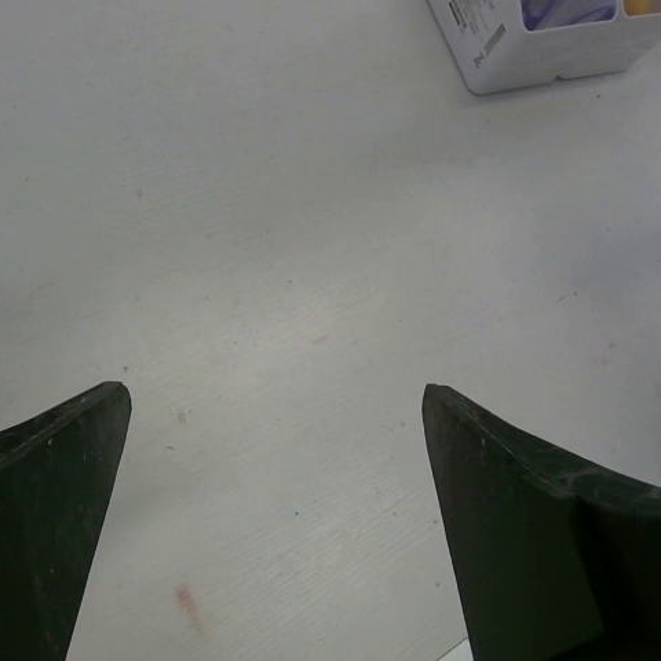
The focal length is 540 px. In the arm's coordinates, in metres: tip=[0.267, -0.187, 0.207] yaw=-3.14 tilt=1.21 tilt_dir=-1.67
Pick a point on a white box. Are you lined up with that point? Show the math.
White box: at (500, 55)
Where the gripper would land if lowered vertically: (203, 458)
Gap right in the image ≈ 0.199 m
Gap up in the image ≈ 0.301 m
Image right, in the arm's axes = (cos(yaw), sin(yaw)) = (cos(-3.14), sin(-3.14)) = (-1.000, -0.002)
Image up, in the arm's axes = (-sin(yaw), cos(yaw)) = (0.002, -1.000)
Move = gap right · image right + gap up · image up = 0.199 · (-1.000, -0.002) + 0.301 · (0.002, -1.000) = (-0.198, -0.301) m
Goal = tip + move = (0.267, -0.187) + (-0.198, -0.301) = (0.069, -0.488) m
Distance to move = √((-0.198)² + (-0.301)²) = 0.360 m
Lined up (within 0.02 m)? 0.360 ≥ 0.02, so no
